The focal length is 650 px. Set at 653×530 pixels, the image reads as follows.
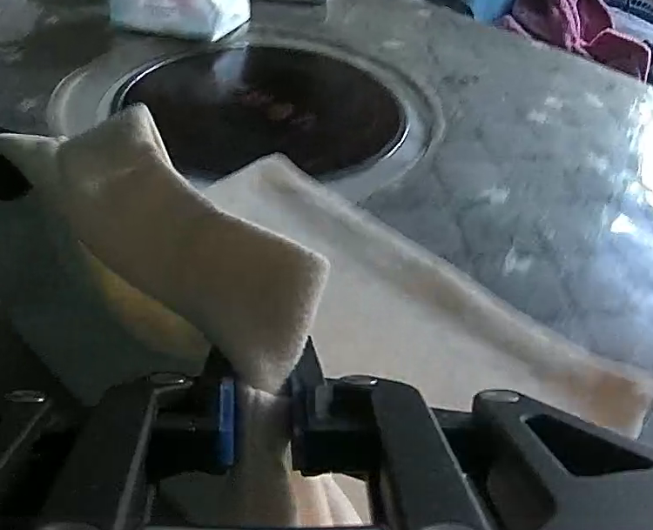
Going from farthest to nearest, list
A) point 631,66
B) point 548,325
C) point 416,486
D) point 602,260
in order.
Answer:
point 631,66 → point 602,260 → point 548,325 → point 416,486

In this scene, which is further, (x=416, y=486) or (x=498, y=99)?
(x=498, y=99)

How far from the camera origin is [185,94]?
0.520 metres

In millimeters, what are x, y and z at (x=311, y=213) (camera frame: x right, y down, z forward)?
(-9, -32, 402)

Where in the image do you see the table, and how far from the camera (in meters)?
(652, 201), 0.460 meters

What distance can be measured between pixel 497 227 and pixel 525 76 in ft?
0.860

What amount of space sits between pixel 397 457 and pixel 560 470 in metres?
0.021

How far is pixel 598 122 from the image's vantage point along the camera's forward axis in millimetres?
549

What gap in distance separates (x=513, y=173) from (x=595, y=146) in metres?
0.106

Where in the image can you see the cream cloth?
(191, 236)

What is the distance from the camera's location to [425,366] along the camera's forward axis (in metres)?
0.318

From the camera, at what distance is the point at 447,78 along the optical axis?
585mm

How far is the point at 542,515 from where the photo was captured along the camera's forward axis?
0.223 ft

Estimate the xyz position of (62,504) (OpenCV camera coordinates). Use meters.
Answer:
(-0.028, 0.027, 0.064)

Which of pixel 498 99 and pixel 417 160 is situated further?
pixel 498 99

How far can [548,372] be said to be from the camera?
321 mm

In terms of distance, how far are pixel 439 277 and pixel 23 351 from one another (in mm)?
230

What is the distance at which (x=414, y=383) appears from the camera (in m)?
0.309

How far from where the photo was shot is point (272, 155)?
0.463 metres
